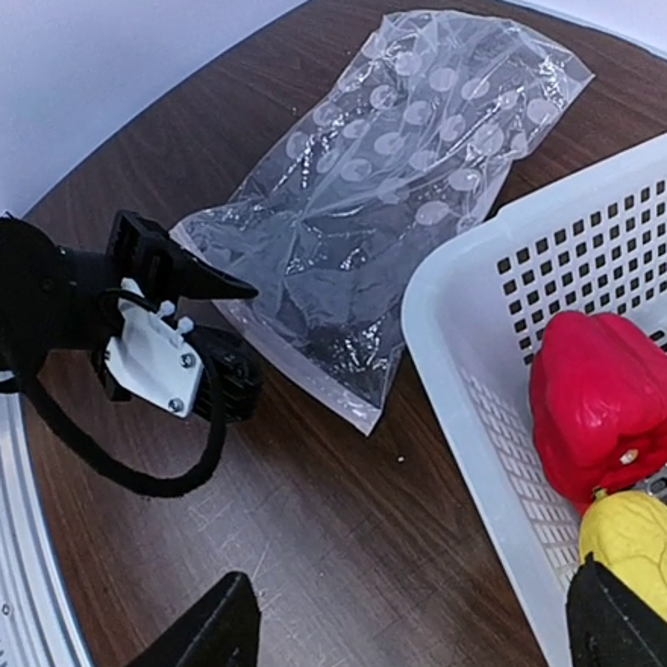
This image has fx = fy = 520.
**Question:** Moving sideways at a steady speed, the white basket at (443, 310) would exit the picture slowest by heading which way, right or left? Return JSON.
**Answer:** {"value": "left"}

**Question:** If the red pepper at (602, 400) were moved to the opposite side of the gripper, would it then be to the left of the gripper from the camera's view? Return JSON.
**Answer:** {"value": "yes"}

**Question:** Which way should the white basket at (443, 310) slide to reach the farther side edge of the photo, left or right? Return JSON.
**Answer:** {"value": "left"}

